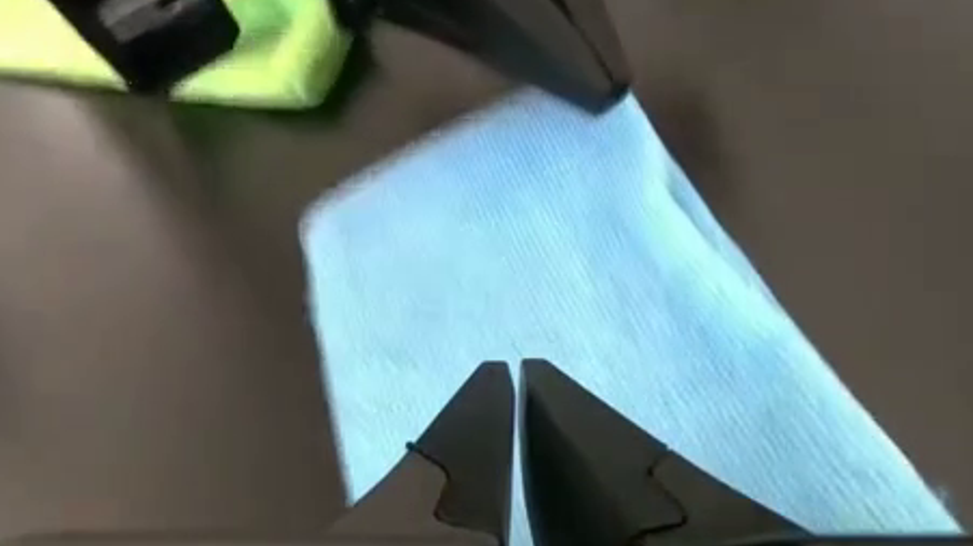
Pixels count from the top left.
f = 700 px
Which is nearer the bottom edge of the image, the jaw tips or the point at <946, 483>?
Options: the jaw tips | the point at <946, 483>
the point at <946, 483>
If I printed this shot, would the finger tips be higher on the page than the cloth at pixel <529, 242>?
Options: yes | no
no
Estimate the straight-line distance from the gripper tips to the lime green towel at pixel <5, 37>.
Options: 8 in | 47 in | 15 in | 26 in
15 in
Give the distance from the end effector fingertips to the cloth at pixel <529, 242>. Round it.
4 in.
